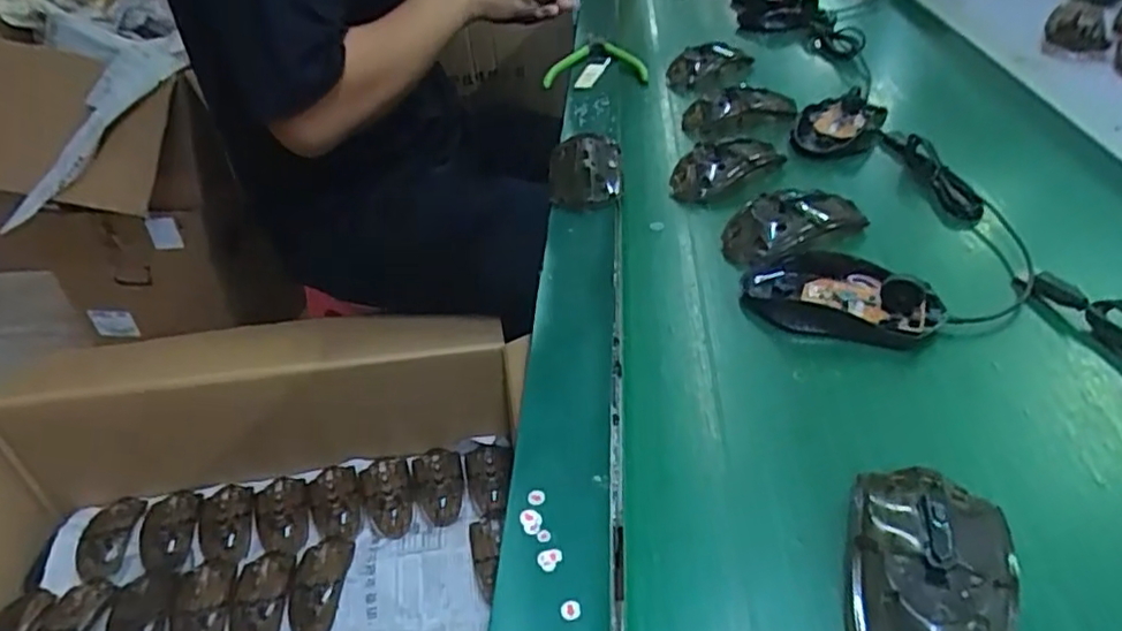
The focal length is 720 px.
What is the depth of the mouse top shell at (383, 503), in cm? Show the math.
Edges: (382, 458), (393, 539)
Physical span parallel to the image plane ~ 9.9 cm
Apparent span = sqrt((393 - 382)**2 + (539 - 458)**2) = 82 px
Distance = focal length * physical span / apparent span = 720 * 9.9 / 82 = 86.9 cm
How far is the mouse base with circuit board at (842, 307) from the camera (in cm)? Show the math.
Edges: (741, 280), (945, 313)
Physical span parallel to the image plane ~ 12.7 cm
Apparent span = sqrt((945 - 741)**2 + (313 - 280)**2) = 207 px
Distance = focal length * physical span / apparent span = 720 * 12.7 / 207 = 44.2 cm
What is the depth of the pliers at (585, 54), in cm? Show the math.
Edges: (544, 75), (648, 70)
Physical span parallel to the image plane ~ 12.1 cm
Apparent span = sqrt((648 - 544)**2 + (75 - 70)**2) = 104 px
Distance = focal length * physical span / apparent span = 720 * 12.1 / 104 = 83.8 cm
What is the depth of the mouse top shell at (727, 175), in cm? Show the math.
Edges: (672, 198), (770, 143)
Physical span parallel to the image plane ~ 9.1 cm
Apparent span = sqrt((770 - 672)**2 + (198 - 143)**2) = 112 px
Distance = focal length * physical span / apparent span = 720 * 9.1 / 112 = 58.5 cm
